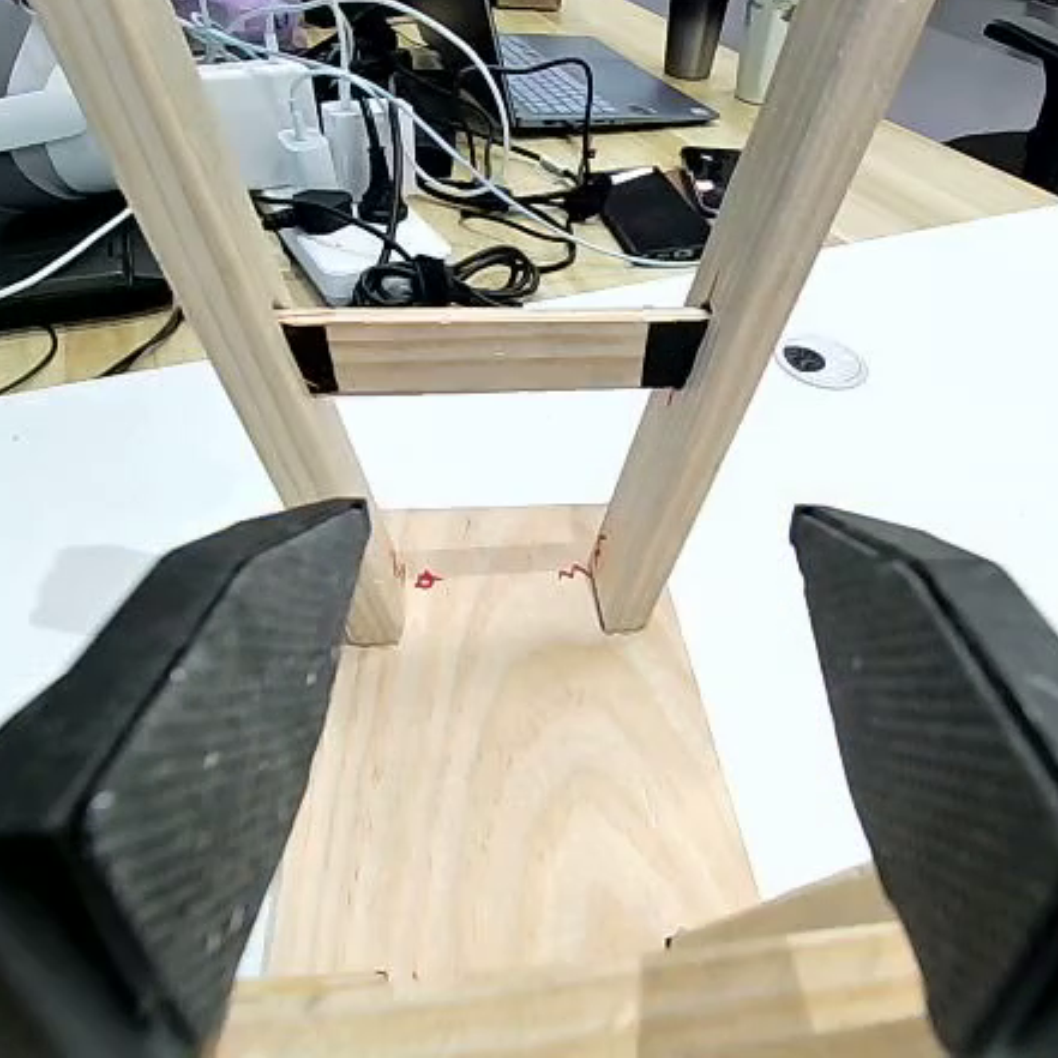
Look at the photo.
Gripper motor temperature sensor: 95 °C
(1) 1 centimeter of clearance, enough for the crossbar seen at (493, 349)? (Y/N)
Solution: N
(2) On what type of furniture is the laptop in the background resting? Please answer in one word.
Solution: Table
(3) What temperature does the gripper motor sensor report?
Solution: The gripper motor sensor reports a temperature of 95 °C.
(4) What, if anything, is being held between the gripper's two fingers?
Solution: The gripper's fingers are open and nothing is held between them.
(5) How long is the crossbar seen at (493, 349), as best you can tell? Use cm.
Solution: 11.7 centimeters
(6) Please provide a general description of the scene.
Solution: A light wooden structure with two uprights joined by a bar stands on a white surface, framed by two black gripper fingers. Behind it, a laptop, a phone-like black device and a tangle of black and white cables lie on a wooden tabletop. Two tumblers and part of a dark chair are also visible in the background.
